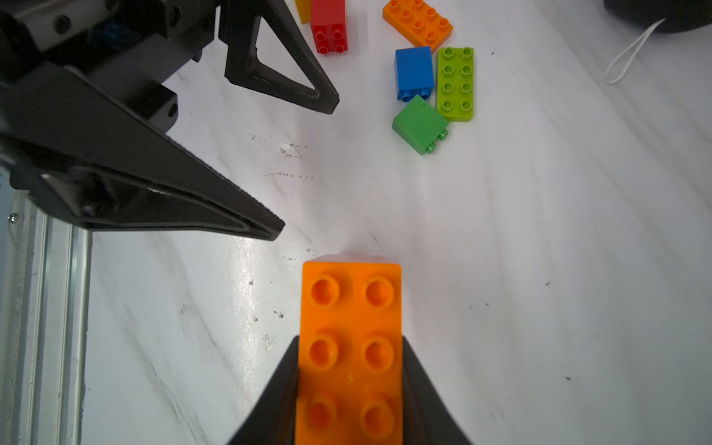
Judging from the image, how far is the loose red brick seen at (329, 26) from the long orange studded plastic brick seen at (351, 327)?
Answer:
0.239 m
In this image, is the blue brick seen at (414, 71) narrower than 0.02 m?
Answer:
No
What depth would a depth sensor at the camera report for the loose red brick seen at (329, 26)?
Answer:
0.221 m
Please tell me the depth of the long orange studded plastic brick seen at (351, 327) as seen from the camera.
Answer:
0.070 m
